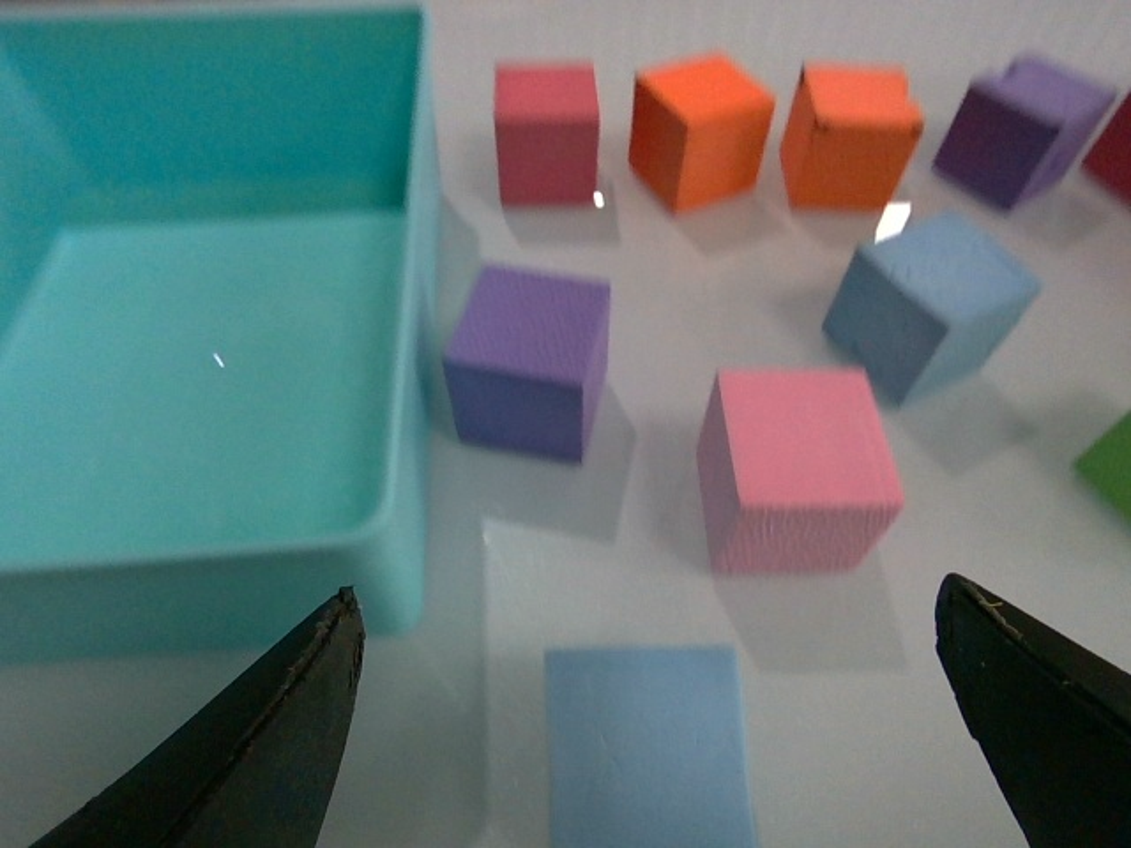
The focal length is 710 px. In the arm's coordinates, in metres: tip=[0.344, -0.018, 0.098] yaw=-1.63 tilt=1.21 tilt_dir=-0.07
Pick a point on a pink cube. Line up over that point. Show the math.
Pink cube: at (799, 477)
Where the gripper would land: (579, 781)
Error right in the image ≈ 0.079 m
Error up in the image ≈ 0.098 m
Image right, in the arm's axes = (cos(yaw), sin(yaw)) = (cos(-1.63), sin(-1.63)) = (-0.059, -0.998)
Image up, in the arm's axes = (-sin(yaw), cos(yaw)) = (0.998, -0.059)
Move = error right × image right + error up × image up = 0.079 × (-0.059, -0.998) + 0.098 × (0.998, -0.059) = (0.093, -0.085) m
Goal = tip + move = (0.344, -0.018) + (0.093, -0.085) = (0.437, -0.103) m
Length of the move = √(0.093² + (-0.085)²) = 0.126 m
Lined up before the move (within 0.02 m)? 0.126 ≥ 0.02, so no
